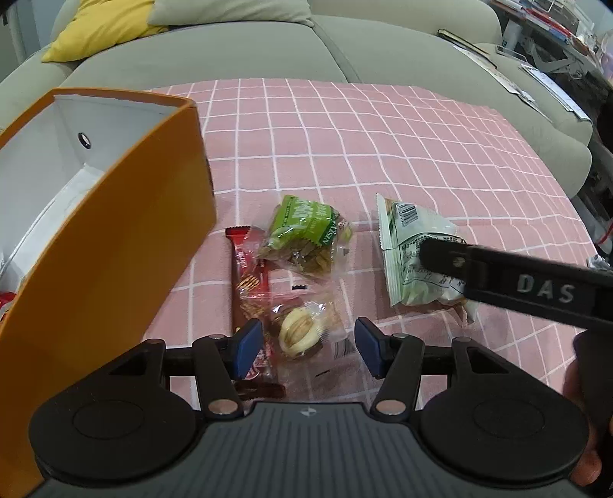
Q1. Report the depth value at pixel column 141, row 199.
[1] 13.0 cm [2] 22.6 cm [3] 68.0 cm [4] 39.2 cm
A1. 1

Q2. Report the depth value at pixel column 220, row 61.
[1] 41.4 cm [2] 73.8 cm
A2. 1

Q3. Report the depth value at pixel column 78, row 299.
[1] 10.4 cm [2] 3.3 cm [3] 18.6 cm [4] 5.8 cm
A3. 1

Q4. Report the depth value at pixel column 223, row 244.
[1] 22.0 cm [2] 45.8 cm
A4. 1

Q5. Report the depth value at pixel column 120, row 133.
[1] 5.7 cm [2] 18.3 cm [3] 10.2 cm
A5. 2

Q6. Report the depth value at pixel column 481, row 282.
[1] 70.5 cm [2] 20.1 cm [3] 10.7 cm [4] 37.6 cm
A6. 3

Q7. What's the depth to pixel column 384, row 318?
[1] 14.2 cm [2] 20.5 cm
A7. 2

